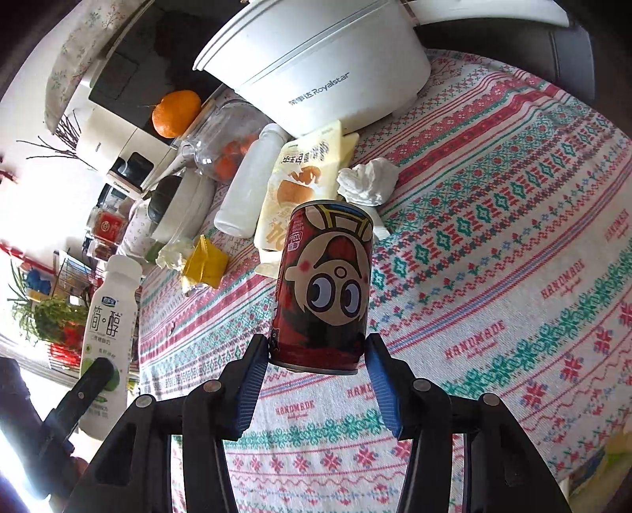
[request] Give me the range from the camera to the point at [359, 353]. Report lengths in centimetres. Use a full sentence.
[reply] Looking through the camera, the point at [359, 353] is about 10.6 cm away.
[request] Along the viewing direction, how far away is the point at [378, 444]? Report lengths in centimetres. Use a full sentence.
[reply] From where the picture was taken, the point at [378, 444] is about 12.5 cm away.
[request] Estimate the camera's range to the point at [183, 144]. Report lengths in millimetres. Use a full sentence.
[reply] The z-distance from the camera to the point at [183, 144] is 412 mm.
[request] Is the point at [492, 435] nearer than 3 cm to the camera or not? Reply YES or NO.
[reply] NO
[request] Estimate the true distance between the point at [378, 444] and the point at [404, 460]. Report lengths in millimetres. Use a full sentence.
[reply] The actual distance between the point at [378, 444] and the point at [404, 460] is close to 21 mm.
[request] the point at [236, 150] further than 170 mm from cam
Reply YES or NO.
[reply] YES
